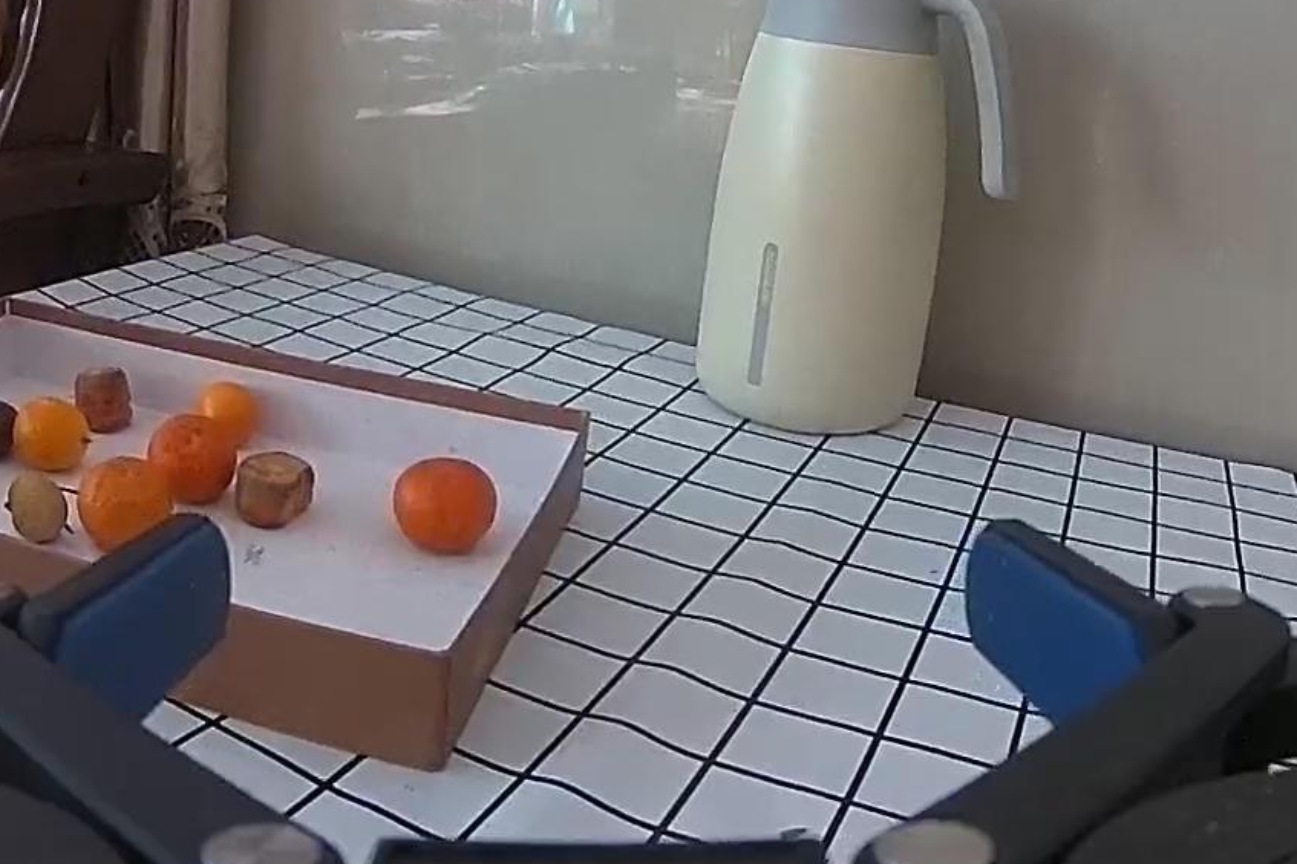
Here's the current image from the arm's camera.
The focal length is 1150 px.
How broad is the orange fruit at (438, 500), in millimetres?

about 42 millimetres

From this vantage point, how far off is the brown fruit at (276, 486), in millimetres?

about 458 millimetres

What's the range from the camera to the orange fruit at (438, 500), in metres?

about 0.453 metres

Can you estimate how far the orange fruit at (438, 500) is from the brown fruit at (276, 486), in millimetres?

about 70 millimetres

